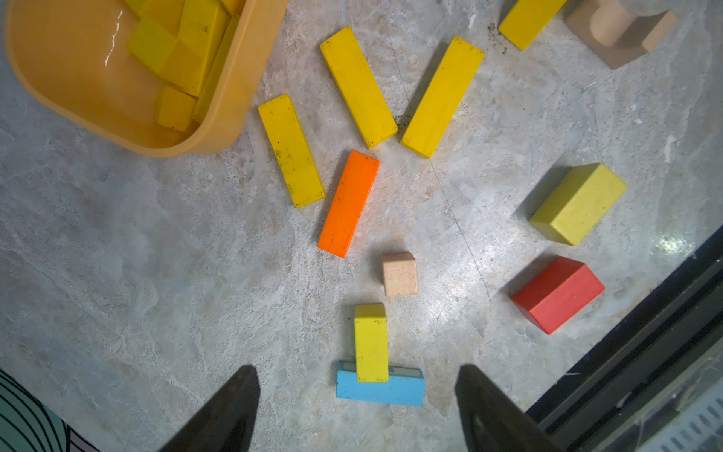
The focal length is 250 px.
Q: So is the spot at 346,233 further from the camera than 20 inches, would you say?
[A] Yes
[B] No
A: [B] No
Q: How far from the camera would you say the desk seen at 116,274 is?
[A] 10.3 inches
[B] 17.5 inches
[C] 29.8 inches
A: [A] 10.3 inches
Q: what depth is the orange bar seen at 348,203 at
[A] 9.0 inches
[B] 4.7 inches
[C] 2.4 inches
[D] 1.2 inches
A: [A] 9.0 inches
